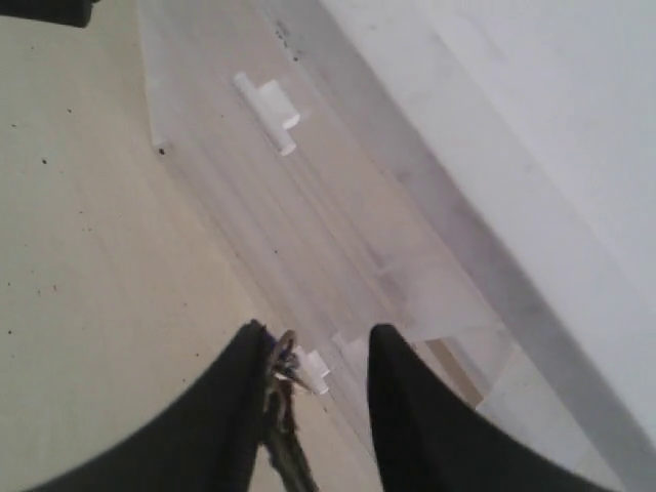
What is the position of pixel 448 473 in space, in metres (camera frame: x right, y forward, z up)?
(0.015, 0.063, -0.031)

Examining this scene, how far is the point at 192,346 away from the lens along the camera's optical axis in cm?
29.3

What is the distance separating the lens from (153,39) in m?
0.229

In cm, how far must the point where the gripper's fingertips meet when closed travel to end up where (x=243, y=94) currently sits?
9.8

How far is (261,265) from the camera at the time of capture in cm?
30.4

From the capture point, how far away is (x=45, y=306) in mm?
281

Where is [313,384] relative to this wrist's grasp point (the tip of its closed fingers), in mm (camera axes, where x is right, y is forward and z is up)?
(-7, 178, -64)

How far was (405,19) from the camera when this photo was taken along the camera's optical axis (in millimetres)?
111

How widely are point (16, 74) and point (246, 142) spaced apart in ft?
0.691

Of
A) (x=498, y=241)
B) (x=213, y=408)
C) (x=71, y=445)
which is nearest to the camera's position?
(x=213, y=408)

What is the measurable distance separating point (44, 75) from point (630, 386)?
35.1cm

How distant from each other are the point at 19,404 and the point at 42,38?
226 mm

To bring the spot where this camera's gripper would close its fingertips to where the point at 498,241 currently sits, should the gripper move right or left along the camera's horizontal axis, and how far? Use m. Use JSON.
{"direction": "right", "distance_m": 0.035}

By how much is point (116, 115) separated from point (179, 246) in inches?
3.82

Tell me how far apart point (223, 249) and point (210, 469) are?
257 millimetres

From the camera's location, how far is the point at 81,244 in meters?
0.297

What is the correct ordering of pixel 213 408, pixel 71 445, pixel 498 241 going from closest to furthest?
pixel 213 408
pixel 498 241
pixel 71 445

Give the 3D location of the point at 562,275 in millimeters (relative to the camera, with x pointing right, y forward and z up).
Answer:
(48, 103, -11)

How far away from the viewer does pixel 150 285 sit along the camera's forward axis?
0.980ft

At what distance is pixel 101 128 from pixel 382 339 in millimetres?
278

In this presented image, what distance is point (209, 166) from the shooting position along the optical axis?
268mm

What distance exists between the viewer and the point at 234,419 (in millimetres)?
78

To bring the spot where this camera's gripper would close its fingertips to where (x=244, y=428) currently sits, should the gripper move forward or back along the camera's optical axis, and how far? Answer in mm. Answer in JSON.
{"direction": "back", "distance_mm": 34}

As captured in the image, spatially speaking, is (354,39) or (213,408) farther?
(354,39)

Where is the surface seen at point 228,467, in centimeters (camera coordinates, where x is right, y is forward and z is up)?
(-1.4, 7.2, -3.5)

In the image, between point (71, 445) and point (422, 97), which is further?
point (71, 445)

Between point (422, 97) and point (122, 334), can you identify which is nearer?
point (422, 97)
